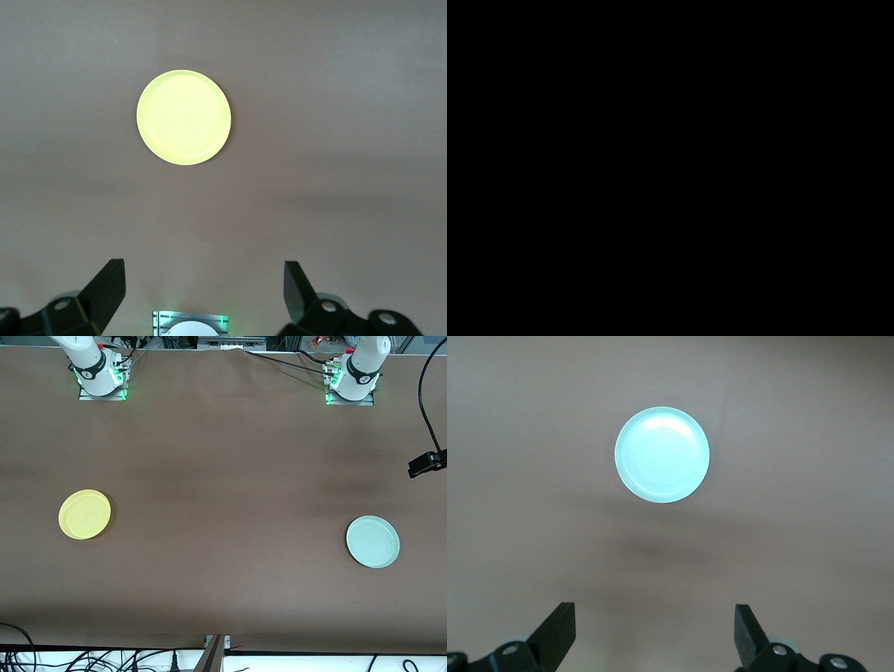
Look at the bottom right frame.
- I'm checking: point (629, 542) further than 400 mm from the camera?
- Yes.
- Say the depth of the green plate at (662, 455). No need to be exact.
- 54 cm.
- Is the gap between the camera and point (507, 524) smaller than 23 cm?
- No.
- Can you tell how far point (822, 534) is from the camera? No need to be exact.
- 56 cm.
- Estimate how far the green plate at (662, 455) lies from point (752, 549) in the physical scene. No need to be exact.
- 27 cm.
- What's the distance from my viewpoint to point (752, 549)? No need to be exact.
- 57 cm.
